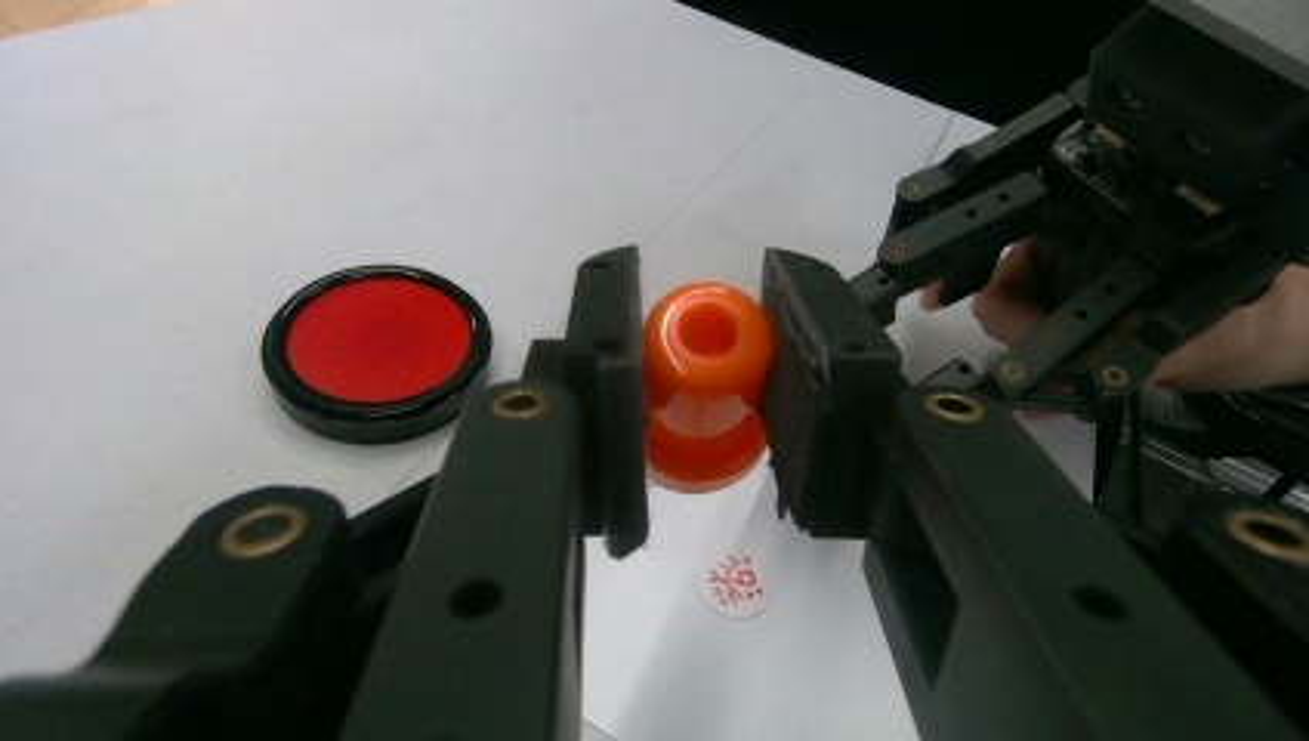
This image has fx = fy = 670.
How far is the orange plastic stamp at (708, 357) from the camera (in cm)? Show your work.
True size ≈ 3.2 cm
Endpoints: (706, 282), (712, 489)
Size in pixels = √((712 − 706)² + (489 − 282)²) = 207 px
Depth = focal length × true size / size in pixels = 670 × 3.2 / 207 = 10.4 cm
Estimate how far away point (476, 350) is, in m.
0.216
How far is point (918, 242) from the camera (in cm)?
18.8
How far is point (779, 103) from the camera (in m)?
0.417
